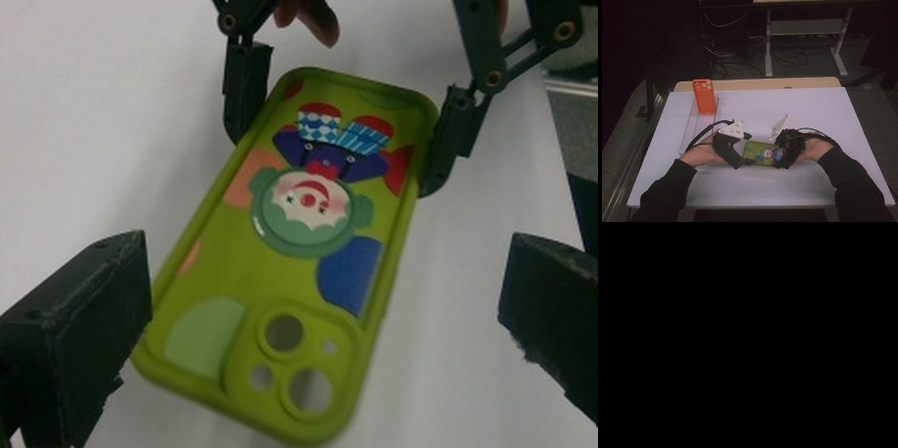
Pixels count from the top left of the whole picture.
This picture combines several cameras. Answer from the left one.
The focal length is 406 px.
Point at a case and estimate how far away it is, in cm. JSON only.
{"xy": [296, 252], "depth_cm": 13.1}
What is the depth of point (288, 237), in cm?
13.3
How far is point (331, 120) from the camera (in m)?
0.157
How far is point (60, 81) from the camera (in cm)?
27.7
